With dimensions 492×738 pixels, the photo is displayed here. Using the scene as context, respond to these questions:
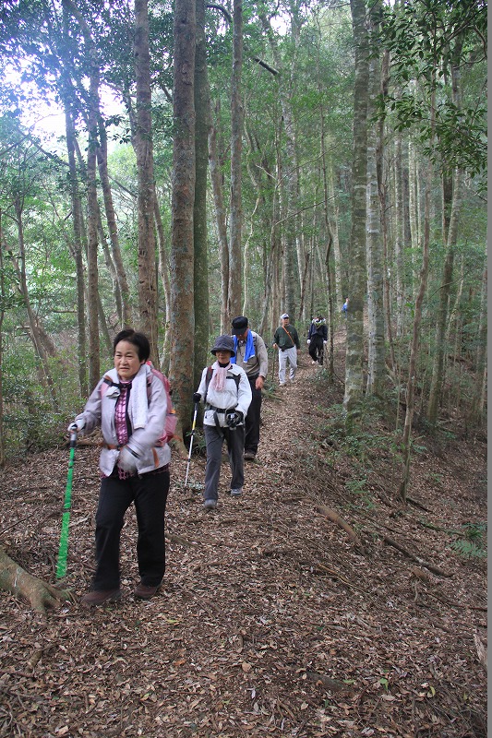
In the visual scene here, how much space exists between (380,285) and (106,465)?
1021 cm

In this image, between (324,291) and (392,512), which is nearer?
(392,512)

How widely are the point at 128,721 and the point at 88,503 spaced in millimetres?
2799

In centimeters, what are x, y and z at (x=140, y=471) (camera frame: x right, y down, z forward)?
(-72, 70, 335)

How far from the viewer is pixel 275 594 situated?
419 centimetres

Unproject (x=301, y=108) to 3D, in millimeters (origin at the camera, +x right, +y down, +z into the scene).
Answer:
(1721, -8102, 15250)

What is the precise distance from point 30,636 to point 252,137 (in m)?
18.0

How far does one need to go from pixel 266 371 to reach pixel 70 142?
7.93 metres

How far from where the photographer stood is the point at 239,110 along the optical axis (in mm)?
10367

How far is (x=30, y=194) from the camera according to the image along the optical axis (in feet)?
31.4

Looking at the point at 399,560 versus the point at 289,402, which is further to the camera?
the point at 289,402

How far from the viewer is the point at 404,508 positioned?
8.53 m

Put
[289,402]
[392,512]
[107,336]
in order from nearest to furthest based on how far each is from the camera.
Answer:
1. [392,512]
2. [289,402]
3. [107,336]

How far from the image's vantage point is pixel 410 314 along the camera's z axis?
18781 mm

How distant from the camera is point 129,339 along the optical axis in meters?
3.42

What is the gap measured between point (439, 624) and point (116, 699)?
139 inches

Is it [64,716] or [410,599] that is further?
[410,599]

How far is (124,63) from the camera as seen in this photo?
9234mm

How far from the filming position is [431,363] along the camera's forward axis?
1571 centimetres

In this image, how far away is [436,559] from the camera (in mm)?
7012

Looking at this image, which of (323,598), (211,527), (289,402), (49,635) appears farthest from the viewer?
(289,402)

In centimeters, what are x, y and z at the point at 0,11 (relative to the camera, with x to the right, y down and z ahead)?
(-371, -541, 742)

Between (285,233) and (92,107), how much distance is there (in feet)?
29.1
